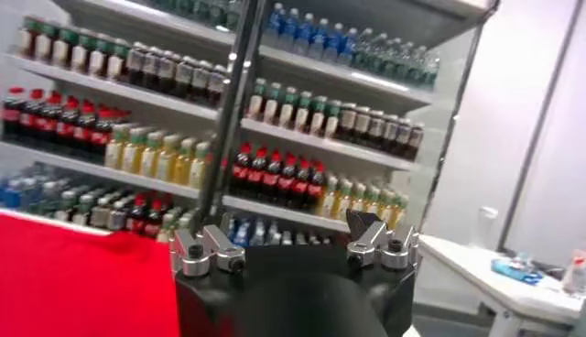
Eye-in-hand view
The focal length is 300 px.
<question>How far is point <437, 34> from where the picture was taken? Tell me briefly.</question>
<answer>Approximately 4.2 ft.</answer>
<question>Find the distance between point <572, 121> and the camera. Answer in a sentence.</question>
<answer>It's about 6.4 ft away.</answer>
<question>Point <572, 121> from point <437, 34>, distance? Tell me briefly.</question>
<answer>About 4.6 ft, straight-line.</answer>
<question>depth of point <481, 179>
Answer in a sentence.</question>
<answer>It's roughly 6.7 ft from the lens.</answer>
